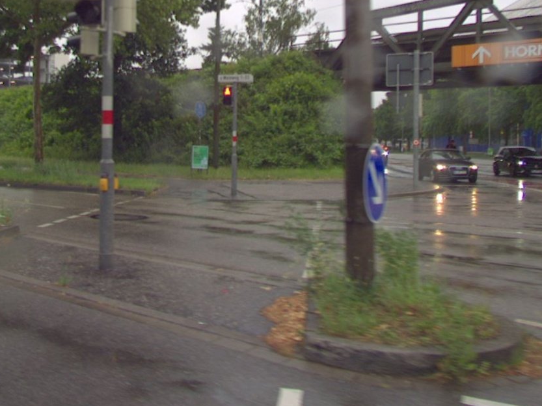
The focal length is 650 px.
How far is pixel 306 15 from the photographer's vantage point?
73.2m

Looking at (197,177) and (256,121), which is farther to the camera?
(256,121)

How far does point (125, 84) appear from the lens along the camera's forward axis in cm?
3023

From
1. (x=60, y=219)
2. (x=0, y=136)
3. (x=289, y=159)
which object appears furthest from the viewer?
(x=0, y=136)

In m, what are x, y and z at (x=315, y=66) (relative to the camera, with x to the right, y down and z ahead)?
(2.45, -7.38, 36.33)

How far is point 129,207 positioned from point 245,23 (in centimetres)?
6178

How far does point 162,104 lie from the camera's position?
1526 inches

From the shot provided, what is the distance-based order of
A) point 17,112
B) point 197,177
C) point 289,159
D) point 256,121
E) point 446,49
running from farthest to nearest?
point 17,112
point 446,49
point 256,121
point 289,159
point 197,177

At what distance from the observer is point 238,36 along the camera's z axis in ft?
250

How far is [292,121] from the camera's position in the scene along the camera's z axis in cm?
3153

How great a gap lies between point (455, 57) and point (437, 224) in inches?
836

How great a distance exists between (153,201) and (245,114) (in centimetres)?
1690

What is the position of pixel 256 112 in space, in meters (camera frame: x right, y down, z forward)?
(-0.73, -4.49, 32.95)

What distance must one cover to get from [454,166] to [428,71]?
6161 millimetres

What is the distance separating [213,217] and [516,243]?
5508 millimetres

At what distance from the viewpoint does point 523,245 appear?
10717 mm

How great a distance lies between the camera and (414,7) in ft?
112

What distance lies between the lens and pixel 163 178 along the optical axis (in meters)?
25.3

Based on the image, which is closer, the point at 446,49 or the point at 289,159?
the point at 289,159

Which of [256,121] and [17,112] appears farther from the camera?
[17,112]

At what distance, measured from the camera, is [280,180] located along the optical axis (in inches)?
951

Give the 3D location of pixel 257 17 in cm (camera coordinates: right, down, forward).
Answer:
(-145, -2070, 7327)

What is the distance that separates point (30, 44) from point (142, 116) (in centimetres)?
902
